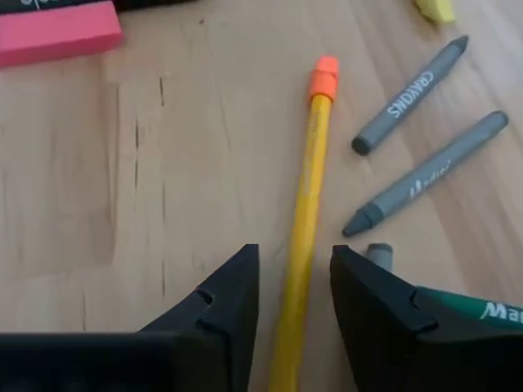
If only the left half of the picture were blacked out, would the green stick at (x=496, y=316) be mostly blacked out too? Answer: no
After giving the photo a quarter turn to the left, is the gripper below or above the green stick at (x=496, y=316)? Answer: below
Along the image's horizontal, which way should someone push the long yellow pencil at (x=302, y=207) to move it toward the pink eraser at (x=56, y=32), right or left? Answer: left
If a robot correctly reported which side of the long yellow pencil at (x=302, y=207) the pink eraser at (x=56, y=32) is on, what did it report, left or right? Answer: left
